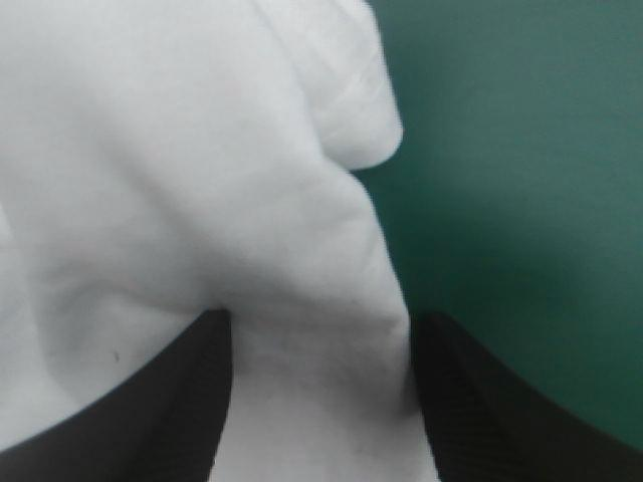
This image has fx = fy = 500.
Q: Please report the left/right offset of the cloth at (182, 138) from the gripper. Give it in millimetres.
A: For the fingers to line up with the cloth at (182, 138), the hand should shift 32 millimetres left.
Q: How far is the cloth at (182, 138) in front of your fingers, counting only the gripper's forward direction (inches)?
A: Looking down the gripper's axis, the fingertips are behind the cloth at (182, 138) by 0.2 inches.
